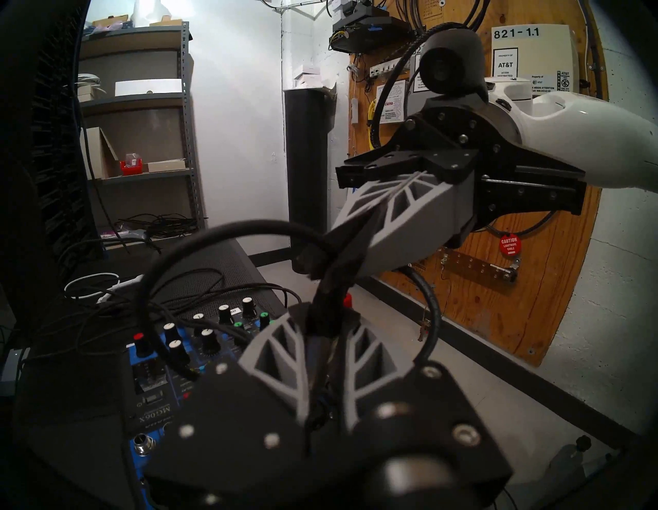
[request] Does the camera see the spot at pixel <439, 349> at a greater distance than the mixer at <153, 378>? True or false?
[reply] True.
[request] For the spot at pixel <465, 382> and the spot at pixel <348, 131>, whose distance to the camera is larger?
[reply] The spot at pixel <348, 131> is further away.
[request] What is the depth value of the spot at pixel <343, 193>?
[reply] Its depth is about 1.64 metres.
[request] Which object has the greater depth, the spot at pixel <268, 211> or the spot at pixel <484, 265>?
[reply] That's the spot at pixel <268, 211>.
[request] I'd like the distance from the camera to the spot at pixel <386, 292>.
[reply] 1.46 metres.
